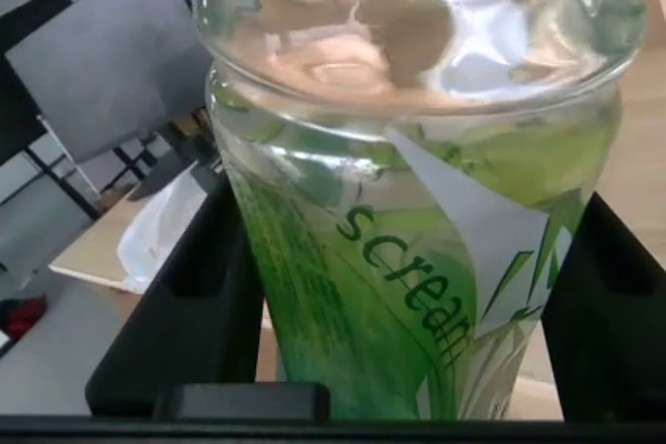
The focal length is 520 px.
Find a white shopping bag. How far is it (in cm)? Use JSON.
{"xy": [160, 224], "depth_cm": 71.2}
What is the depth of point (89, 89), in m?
1.115
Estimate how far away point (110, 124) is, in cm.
113.8
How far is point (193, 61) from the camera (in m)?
0.981
